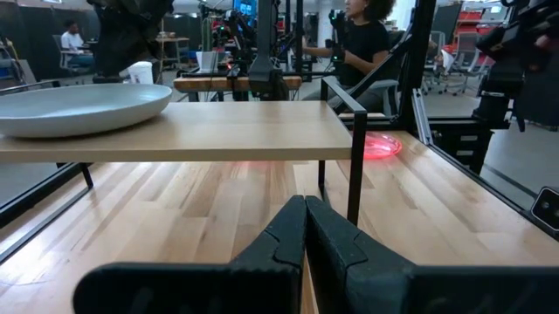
To reach the white plate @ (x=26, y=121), the hand has to go left.
Depth-wise, along the approach, the white plate lies in front of the fingers by five inches.
